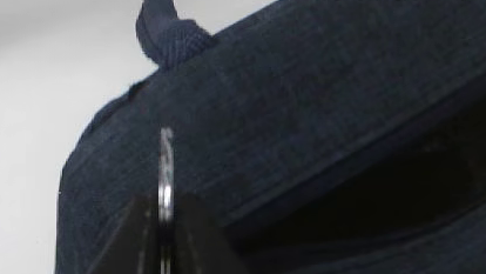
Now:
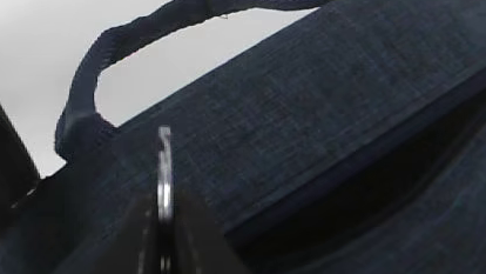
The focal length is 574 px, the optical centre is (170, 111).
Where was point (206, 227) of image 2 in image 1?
on the gripper
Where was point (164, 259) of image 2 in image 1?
on the gripper
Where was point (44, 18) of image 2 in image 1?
out of view
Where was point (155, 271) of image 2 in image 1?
on the gripper
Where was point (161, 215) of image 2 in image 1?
on the gripper
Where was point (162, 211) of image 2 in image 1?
on the gripper
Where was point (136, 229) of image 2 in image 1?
on the gripper
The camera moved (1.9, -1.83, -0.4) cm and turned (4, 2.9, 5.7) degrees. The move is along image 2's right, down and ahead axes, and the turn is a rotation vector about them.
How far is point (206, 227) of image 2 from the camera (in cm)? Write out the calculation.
Match in image 1: it moves with the camera, so can't triangulate
Depth by eye ≈ 10.0 cm
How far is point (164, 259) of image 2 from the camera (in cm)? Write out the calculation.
Match in image 1: it moves with the camera, so can't triangulate
Depth by eye ≈ 10.0 cm
